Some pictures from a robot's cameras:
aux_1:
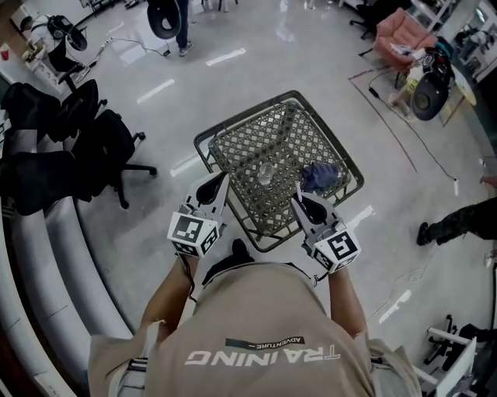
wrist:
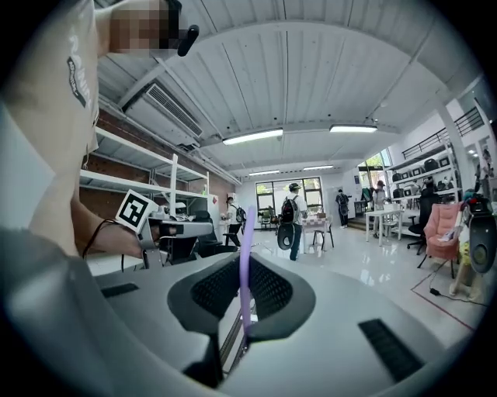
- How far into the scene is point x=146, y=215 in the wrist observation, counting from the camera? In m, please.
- Roughly 0.19 m from the viewpoint.
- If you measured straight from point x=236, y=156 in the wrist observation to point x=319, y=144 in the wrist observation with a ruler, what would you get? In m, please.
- Somewhere around 2.62 m.
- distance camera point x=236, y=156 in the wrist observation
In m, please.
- Roughly 3.80 m.
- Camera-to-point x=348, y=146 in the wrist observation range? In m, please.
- 2.93 m or so.
